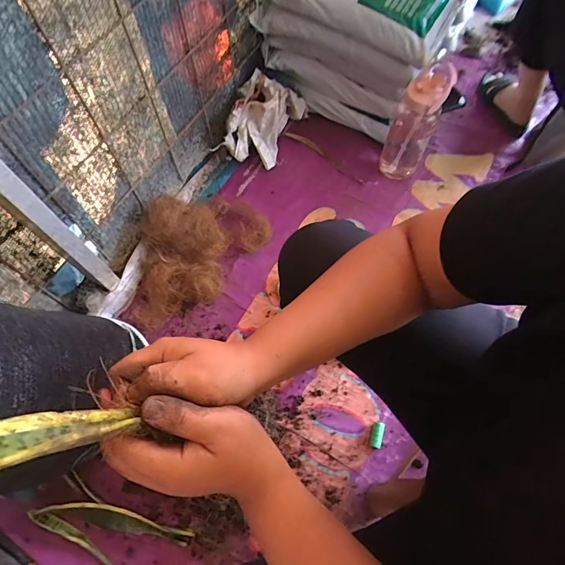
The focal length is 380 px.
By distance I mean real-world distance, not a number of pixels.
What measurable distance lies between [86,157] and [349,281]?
25.15 inches

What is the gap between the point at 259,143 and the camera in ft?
3.55

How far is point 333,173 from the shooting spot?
1.08 m

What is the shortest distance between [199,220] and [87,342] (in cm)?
39.7

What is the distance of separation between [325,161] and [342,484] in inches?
32.77

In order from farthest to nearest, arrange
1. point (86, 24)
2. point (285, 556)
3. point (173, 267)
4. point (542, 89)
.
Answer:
point (542, 89) → point (173, 267) → point (86, 24) → point (285, 556)

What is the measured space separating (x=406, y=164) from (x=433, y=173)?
0.11 metres

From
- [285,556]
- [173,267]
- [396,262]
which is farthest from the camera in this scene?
[173,267]

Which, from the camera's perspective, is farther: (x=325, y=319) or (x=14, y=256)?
(x=14, y=256)

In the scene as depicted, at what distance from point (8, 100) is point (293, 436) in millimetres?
780

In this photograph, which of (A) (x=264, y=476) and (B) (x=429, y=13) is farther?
(B) (x=429, y=13)

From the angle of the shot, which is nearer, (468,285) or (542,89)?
(468,285)

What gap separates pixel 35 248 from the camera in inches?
28.74

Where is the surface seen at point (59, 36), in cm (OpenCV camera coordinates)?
(-34.8, -38.4, 58.8)

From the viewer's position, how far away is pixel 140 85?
0.78 m

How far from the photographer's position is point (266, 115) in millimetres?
1028

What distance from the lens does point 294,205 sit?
1.09 meters

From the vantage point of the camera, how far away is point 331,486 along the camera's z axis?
77.0 cm

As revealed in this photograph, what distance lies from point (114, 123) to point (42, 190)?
19.9cm

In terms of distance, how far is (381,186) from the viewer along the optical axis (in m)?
1.09

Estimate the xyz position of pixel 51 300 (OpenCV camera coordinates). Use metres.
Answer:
(-0.500, 0.038, 0.818)

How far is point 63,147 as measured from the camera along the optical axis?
2.253 ft

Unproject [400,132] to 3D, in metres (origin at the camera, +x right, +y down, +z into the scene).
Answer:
(0.317, -0.404, 1.017)
